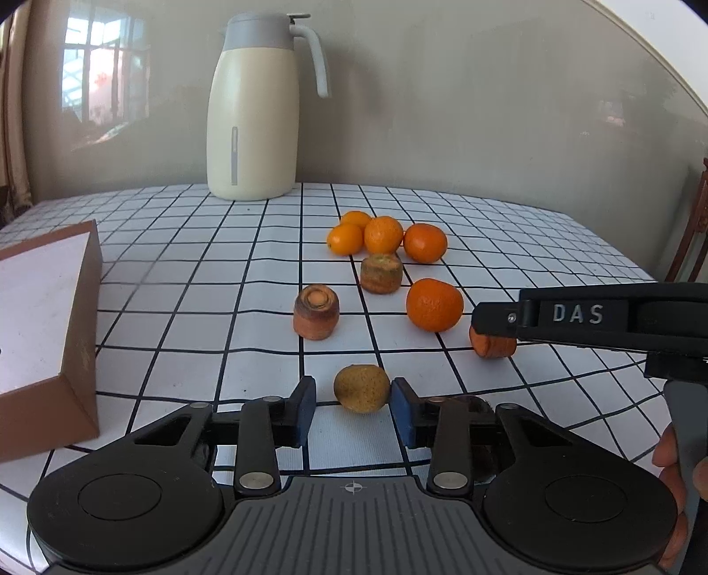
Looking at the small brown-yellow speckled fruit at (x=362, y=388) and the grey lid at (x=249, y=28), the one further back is the grey lid.
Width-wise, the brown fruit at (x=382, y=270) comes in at 33 millimetres.
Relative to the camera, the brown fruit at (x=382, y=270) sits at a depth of 252 millimetres.
